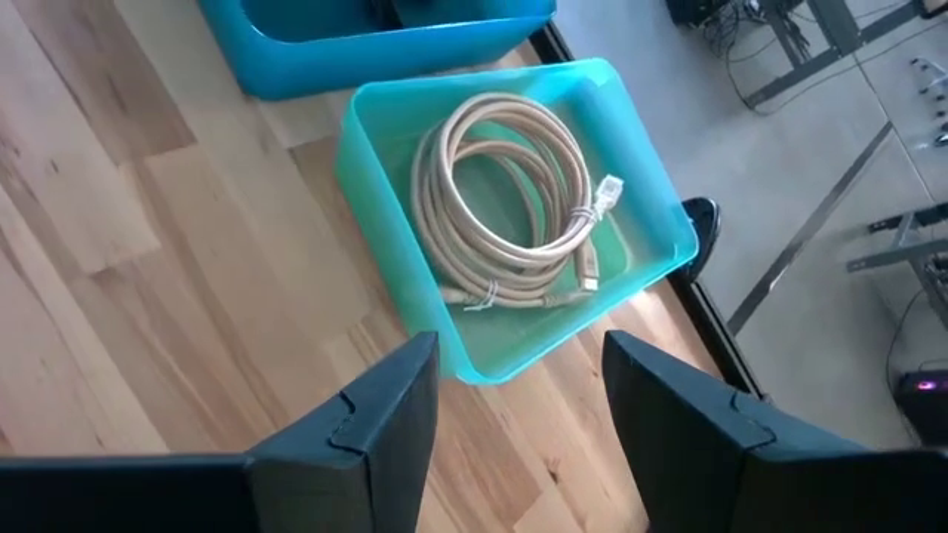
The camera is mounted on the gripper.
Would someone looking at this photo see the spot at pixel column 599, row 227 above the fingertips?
Yep.
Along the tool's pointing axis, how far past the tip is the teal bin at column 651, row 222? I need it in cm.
Roughly 32.3 cm.
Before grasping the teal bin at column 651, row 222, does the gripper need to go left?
Nope.
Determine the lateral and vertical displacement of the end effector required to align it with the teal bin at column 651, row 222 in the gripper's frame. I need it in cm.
Right by 13.9 cm; down by 5.9 cm.
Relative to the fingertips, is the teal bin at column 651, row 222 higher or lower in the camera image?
Higher.
